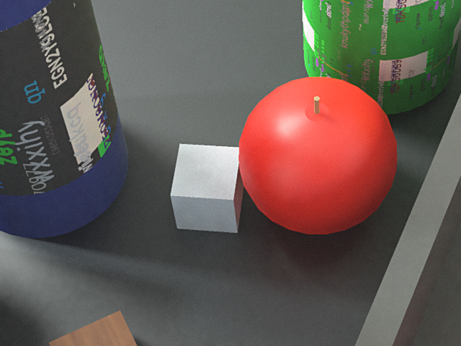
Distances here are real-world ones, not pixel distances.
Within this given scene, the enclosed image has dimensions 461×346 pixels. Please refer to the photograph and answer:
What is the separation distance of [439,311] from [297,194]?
0.293ft

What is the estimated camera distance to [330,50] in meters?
0.587

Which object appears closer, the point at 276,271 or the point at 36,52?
the point at 36,52

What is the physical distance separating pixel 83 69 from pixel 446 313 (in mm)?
205

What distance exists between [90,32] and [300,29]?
176 mm

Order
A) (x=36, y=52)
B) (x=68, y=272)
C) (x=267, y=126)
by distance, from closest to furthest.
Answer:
(x=36, y=52) → (x=267, y=126) → (x=68, y=272)

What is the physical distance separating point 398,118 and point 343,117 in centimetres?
9.1

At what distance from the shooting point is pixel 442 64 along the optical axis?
598 millimetres

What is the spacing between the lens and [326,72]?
60.5 centimetres

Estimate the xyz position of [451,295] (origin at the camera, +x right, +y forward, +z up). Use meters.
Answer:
(0.106, 0.555, -0.058)

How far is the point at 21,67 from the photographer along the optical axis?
0.486 meters

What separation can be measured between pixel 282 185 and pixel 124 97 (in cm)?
14.1

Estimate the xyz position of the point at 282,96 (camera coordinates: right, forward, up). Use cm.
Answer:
(2.4, 54.8, 3.6)

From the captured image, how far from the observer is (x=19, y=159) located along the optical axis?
53.5 cm

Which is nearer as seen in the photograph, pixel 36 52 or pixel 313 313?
pixel 36 52

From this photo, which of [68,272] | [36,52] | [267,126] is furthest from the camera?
[68,272]

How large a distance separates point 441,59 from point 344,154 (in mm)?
99

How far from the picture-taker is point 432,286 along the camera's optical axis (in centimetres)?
54.5

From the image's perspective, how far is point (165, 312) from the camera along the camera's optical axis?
563 millimetres

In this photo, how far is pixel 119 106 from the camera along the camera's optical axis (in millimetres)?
636

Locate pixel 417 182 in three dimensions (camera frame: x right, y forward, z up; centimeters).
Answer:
(9.6, 59.5, -0.5)

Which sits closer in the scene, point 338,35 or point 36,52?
point 36,52

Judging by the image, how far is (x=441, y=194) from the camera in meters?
0.502
